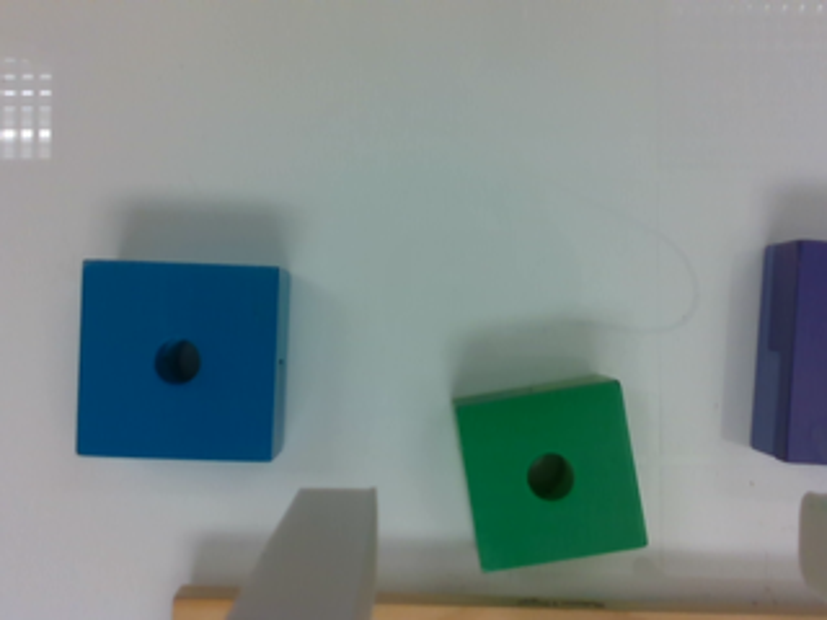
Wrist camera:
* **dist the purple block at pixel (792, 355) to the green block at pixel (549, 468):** 96 millimeters.
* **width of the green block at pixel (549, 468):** 58 millimeters.
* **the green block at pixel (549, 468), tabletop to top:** 30 millimeters.
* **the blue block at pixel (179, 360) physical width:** 69 millimeters.
